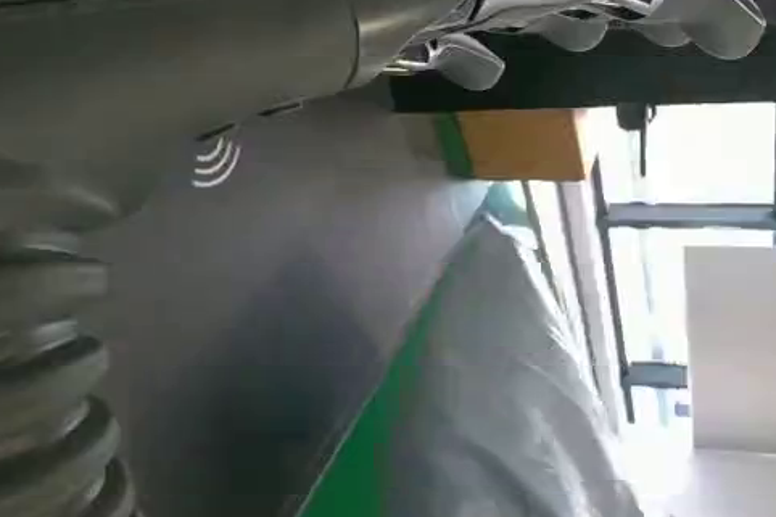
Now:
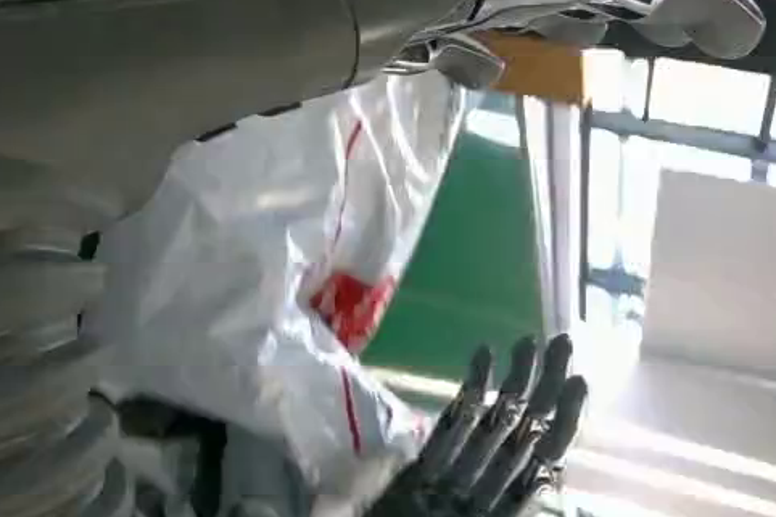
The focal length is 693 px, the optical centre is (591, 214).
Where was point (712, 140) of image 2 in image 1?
[729, 219]
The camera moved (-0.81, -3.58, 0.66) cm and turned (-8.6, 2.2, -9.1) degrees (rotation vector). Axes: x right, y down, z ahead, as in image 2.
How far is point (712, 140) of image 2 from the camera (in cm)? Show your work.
Match in image 1: (729, 219)
Lens distortion: small
With the camera's turn undone = (729, 219) rotated by (8.6, -2.2, 9.1) degrees = (708, 135)
Shift in y = 135 − 140 = -5 px, too small to triangulate
Estimated depth ≈ 346.3 cm
